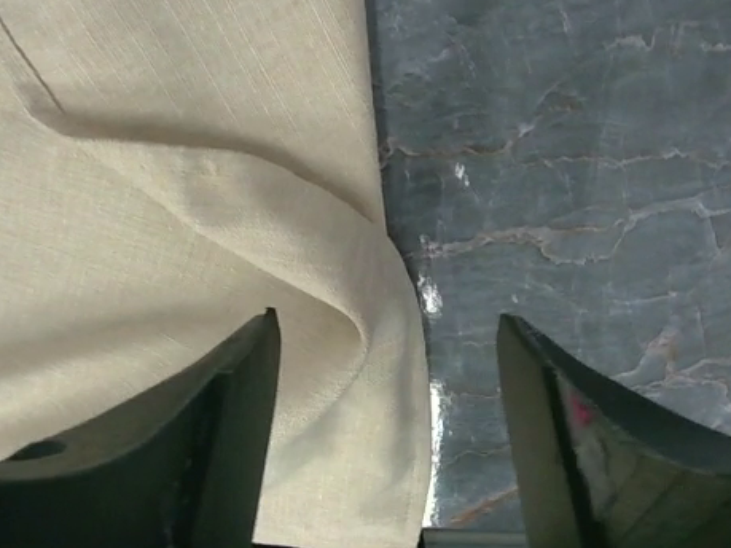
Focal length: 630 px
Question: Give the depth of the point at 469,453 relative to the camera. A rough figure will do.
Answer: 28 centimetres.

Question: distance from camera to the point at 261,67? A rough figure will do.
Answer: 20 centimetres.

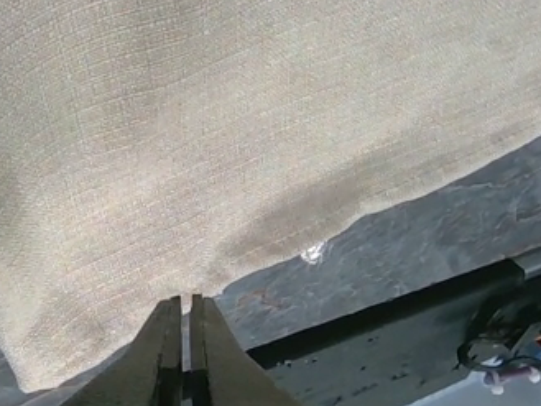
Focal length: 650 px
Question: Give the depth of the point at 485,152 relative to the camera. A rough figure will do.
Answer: 27 centimetres.

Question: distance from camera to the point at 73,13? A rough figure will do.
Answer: 14 centimetres.

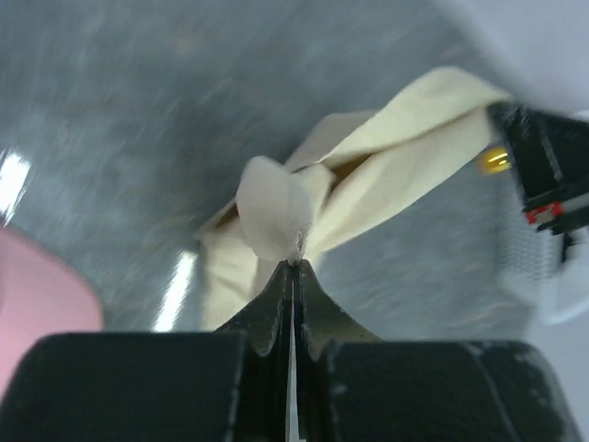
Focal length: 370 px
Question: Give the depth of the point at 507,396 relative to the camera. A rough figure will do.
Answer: 3 centimetres.

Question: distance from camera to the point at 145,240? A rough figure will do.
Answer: 38 centimetres.

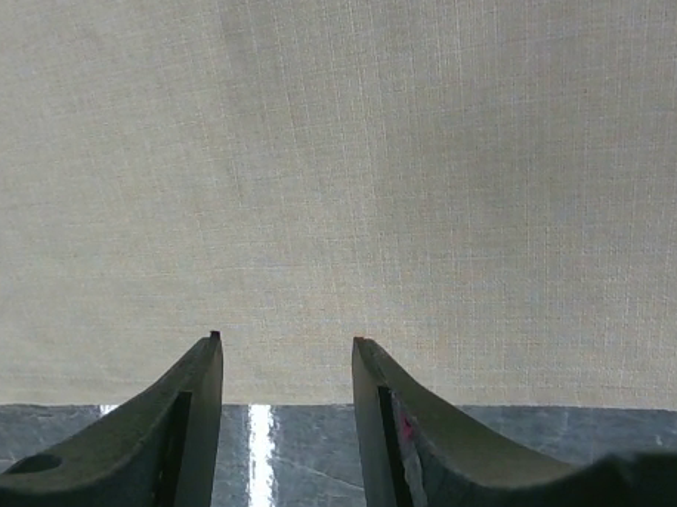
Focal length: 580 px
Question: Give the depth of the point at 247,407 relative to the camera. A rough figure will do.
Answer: 26 centimetres.

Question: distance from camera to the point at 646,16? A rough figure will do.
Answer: 17 centimetres.

